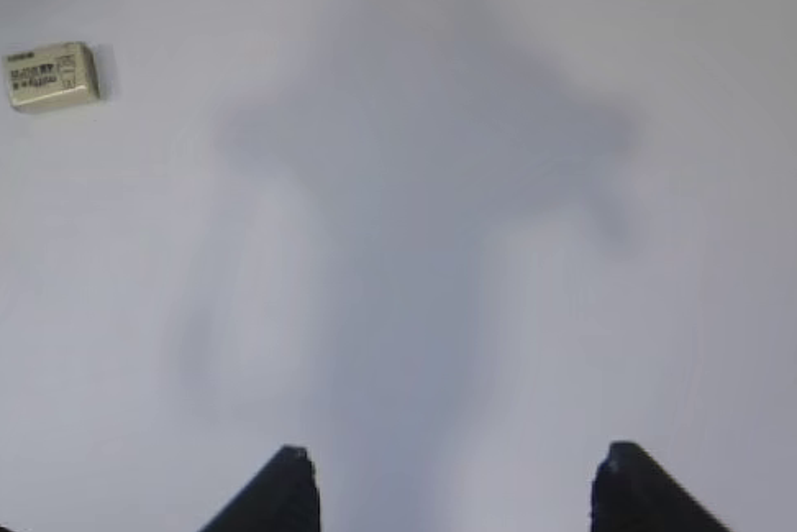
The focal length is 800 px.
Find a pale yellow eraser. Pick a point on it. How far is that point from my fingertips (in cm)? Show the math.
Where the fingertips would meet: at (449, 468), depth: about 12.1 cm
Pale yellow eraser: at (51, 76), depth: about 32.6 cm
Ahead = object depth - fingertip depth = 32.6 - 12.1 = 20.5 cm
Right of the fingertips: about -16.2 cm
Down from the fingertips: about -11.5 cm
Straight-line distance = sqrt(ahead^2 + right^2 + down^2) = sqrt(20.5^2 + (-16.2)^2 + (-11.5)^2) = 28.5 cm
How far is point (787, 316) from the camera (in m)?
0.331
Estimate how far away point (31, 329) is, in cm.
33.7
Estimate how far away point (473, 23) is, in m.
0.336
